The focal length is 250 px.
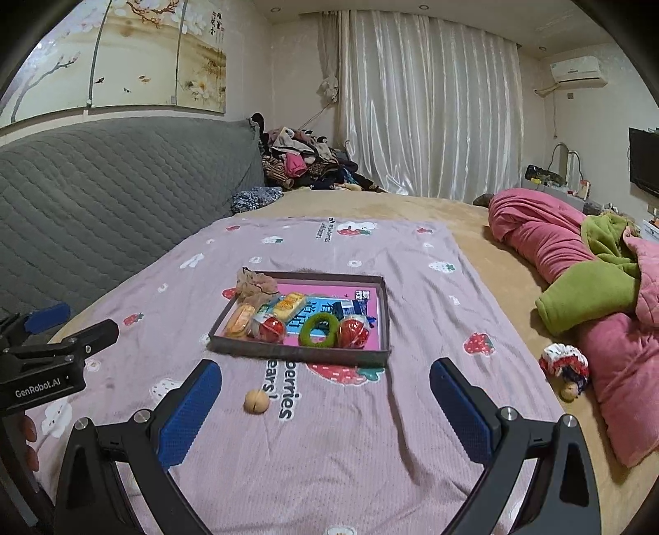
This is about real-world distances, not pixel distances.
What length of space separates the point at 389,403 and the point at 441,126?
2816mm

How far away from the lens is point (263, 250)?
744 millimetres

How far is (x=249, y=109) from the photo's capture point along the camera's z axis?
1.808 m

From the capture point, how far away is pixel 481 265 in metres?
0.666

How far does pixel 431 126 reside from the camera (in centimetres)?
210.8

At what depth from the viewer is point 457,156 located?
2224 millimetres

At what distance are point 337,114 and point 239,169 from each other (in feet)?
5.183

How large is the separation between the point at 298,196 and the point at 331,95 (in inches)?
61.46

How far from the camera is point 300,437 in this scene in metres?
0.265

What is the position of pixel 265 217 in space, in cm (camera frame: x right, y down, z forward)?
(-29.1, -33.0, 113.3)

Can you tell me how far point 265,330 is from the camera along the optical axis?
38.5 centimetres

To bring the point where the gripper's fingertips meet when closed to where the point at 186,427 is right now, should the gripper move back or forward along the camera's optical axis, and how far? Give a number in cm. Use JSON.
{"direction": "back", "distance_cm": 5.9}

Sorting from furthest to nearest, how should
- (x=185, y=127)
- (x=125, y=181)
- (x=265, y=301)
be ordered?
(x=185, y=127) → (x=125, y=181) → (x=265, y=301)

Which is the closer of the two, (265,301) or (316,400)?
(316,400)

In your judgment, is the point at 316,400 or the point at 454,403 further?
the point at 316,400

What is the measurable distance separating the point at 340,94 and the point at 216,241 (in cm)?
232.6

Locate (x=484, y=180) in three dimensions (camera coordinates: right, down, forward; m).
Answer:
(1.811, -1.243, 2.313)

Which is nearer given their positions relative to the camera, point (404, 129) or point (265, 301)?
point (265, 301)

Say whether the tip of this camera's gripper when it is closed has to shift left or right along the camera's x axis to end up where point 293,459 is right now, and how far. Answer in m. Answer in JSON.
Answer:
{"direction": "left", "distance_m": 0.039}

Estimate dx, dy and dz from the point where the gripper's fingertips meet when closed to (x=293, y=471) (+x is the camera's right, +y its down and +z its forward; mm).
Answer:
(-38, 165, 92)

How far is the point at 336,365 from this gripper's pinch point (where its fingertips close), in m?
0.269

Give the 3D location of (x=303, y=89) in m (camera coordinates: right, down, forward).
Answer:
(-0.263, -2.204, 2.157)

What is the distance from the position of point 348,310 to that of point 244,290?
0.215 metres

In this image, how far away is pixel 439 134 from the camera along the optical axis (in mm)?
2135

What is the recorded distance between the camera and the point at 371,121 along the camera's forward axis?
214.5 centimetres

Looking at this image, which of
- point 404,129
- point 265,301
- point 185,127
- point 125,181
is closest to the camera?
point 265,301

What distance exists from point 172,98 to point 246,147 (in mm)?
661
